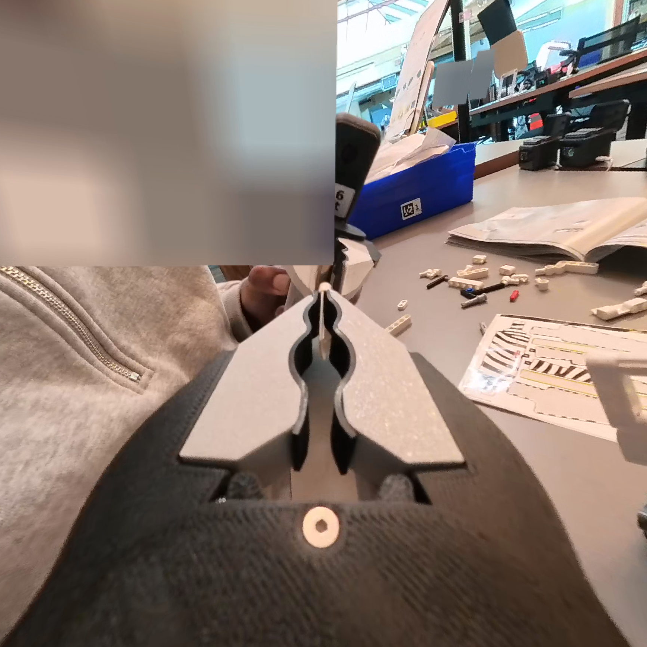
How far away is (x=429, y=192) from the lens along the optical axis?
22.28 inches

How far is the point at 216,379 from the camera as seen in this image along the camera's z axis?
3.31 inches

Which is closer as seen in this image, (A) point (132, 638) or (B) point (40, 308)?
(A) point (132, 638)

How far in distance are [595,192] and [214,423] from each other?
1.996 feet

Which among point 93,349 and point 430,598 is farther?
point 93,349

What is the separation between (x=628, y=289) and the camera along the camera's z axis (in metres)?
0.251

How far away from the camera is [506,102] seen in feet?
7.154

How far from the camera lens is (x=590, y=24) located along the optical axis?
4.309 meters

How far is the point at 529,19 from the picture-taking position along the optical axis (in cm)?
447.3

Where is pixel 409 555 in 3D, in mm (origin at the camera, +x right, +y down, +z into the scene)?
(13, 36, 47)

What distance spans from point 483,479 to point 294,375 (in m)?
0.051

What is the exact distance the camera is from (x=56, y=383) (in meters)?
0.160

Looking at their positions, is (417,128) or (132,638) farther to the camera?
(417,128)

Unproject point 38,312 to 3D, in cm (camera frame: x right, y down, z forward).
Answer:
(-15.4, -0.6, 16.1)

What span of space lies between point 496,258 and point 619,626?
1.105 feet

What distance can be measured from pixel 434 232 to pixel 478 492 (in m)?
0.518

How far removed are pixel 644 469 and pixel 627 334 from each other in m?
0.108

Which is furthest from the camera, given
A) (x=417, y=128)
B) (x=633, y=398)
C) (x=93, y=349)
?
(x=417, y=128)

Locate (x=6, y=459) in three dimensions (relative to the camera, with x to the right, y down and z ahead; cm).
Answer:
(-13.2, 5.6, 12.5)

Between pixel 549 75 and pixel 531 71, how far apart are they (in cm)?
67.0

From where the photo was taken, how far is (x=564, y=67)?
198.3 centimetres

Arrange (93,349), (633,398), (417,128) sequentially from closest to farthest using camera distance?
(633,398) → (93,349) → (417,128)

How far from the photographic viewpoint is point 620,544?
0.415 feet
